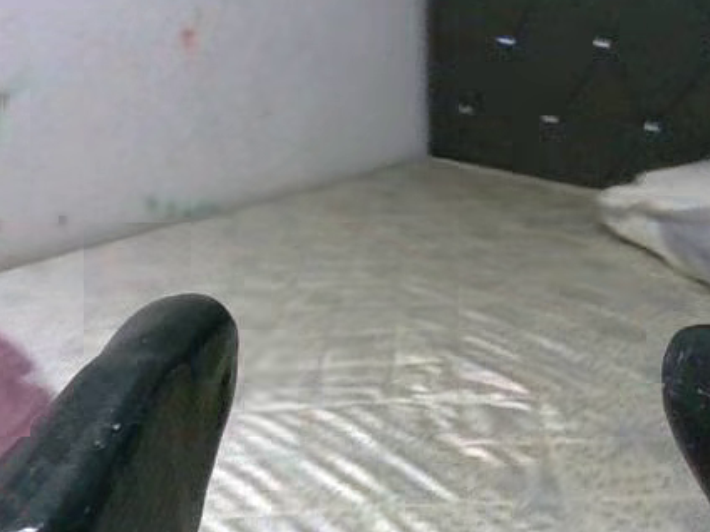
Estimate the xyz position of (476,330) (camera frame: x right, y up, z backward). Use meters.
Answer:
(0.179, -0.095, -0.991)

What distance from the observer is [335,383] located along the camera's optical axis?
2.884ft

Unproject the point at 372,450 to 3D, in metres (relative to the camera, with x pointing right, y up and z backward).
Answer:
(0.020, -0.204, -0.746)

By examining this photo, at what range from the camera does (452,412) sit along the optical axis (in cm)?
80.4

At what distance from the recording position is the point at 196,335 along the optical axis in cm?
8.9

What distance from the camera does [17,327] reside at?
1.093m

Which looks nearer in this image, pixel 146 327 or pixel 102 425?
pixel 102 425

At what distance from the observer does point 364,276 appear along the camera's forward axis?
47.32 inches

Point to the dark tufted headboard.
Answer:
(707,52)

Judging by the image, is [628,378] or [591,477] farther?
[628,378]

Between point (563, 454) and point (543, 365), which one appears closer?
point (563, 454)

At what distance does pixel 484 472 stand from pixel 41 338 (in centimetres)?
70.6

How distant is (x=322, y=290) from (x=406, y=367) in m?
0.294

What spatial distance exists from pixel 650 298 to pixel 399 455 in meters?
0.562

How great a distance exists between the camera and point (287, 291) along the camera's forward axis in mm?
1154

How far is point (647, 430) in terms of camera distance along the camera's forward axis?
0.748 meters

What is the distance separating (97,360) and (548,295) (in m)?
1.072

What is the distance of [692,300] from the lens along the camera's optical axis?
1.050 metres
